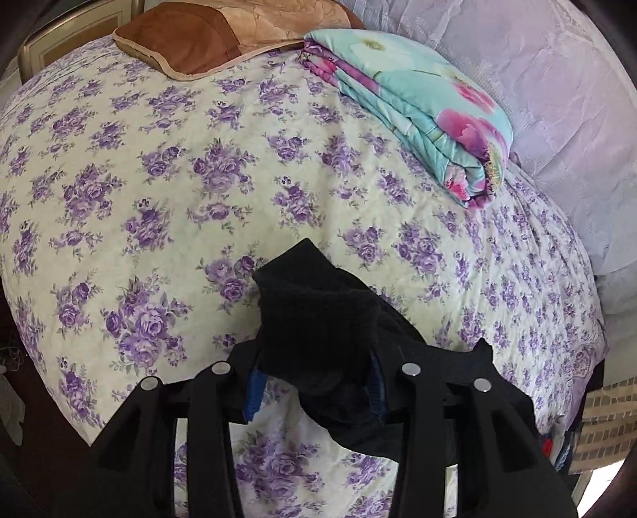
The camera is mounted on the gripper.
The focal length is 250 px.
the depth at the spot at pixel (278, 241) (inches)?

8.9 inches

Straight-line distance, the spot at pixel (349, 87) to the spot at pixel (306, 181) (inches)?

9.6 inches

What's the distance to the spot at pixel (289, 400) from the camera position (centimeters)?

17.6 centimeters

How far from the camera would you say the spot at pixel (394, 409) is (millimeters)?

62 millimeters

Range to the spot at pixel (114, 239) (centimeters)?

16.2 centimeters

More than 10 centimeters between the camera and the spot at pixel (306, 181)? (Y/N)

Y

